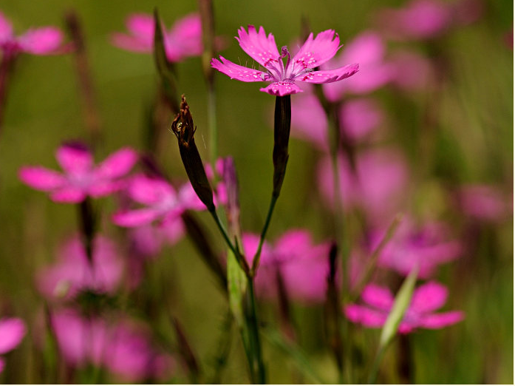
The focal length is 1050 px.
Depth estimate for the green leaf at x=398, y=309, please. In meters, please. 0.151 m from the camera.
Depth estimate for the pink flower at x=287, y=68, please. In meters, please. 0.136 m from the camera.
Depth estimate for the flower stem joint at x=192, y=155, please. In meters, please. 0.132 m from the camera.
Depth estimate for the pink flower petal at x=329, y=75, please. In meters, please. 0.130 m from the camera.
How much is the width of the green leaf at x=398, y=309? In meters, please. roughly 0.002 m
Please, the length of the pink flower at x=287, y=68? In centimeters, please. I'd put the pink flower at x=287, y=68 at 1.9 cm.
